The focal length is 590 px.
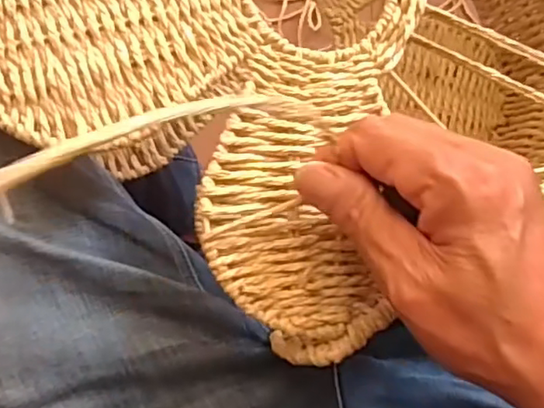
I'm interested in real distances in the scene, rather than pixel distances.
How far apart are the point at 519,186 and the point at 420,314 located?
0.210 ft

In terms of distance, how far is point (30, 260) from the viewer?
0.30 meters

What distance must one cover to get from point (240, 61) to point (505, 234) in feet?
0.49

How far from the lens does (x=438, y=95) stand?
1.406ft

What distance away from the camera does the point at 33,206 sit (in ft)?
1.01

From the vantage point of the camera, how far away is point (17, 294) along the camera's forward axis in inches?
12.14

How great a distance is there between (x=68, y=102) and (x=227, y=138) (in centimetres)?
7.7

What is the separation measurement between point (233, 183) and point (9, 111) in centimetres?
10.9

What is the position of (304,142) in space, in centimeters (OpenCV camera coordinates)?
(1.6, -3.3, 29.9)

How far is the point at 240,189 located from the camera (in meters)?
0.29

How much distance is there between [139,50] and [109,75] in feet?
0.06

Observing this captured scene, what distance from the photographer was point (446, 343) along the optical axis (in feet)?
0.79

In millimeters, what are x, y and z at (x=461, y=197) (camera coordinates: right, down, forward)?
(72, -4, 227)

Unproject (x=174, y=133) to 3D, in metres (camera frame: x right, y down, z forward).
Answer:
(-0.065, -0.049, 0.390)

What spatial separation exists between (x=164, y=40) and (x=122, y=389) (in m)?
0.19

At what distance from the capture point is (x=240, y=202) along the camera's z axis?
0.30 m

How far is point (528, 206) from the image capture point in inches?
9.25

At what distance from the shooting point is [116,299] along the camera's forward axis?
1.111 ft
